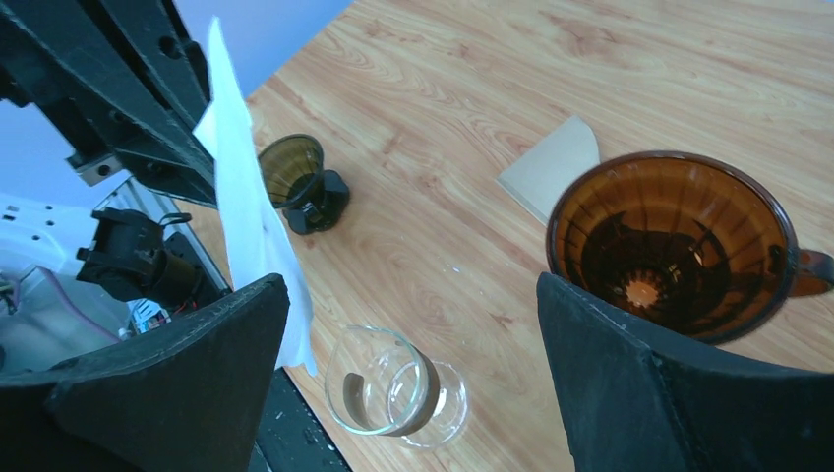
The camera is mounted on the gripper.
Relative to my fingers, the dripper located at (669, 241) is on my right.
